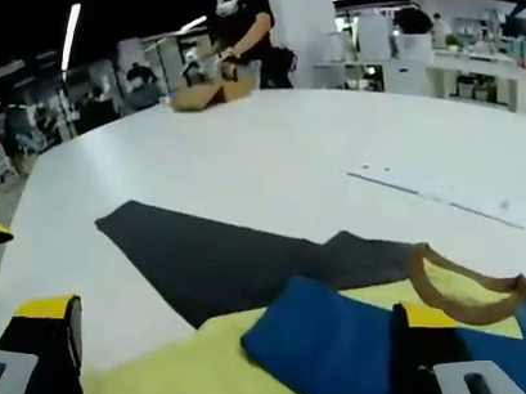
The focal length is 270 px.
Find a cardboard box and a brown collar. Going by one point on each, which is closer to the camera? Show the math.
Cardboard box: pixel (207, 95), depth ≈ 114.2 cm
Brown collar: pixel (421, 250), depth ≈ 21.0 cm
Depths: 21.0 < 114.2
Closer: brown collar
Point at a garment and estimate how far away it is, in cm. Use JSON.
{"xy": [241, 269], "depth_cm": 26.3}
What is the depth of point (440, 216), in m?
0.245
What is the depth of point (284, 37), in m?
2.495
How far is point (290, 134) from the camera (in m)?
0.603
